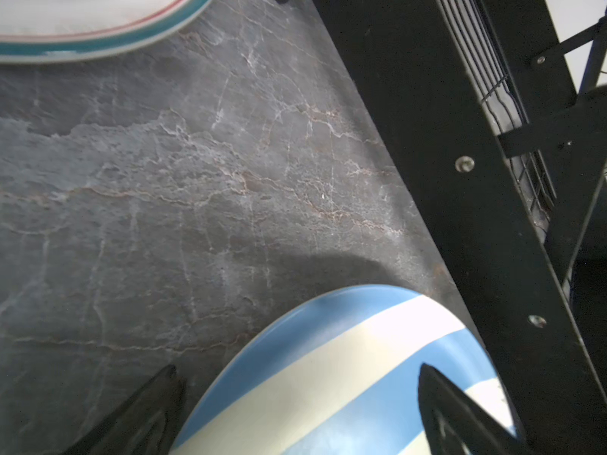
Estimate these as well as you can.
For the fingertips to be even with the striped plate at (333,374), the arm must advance 23 mm.
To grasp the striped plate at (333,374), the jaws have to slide right.
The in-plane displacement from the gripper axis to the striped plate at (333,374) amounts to 18 mm right and 31 mm down.
